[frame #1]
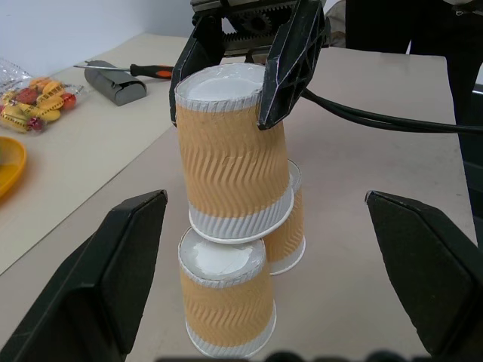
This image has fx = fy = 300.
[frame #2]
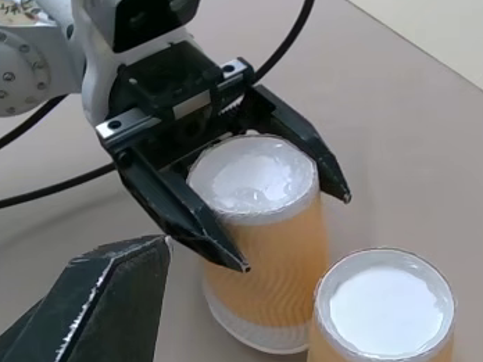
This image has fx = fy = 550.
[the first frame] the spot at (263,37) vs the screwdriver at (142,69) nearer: the spot at (263,37)
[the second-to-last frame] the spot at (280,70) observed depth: 13 centimetres
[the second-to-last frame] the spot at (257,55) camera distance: 19 centimetres
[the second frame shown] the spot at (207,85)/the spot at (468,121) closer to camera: the spot at (207,85)
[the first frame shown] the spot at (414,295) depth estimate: 7 centimetres
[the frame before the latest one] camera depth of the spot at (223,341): 19 centimetres
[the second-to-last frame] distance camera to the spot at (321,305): 23 centimetres
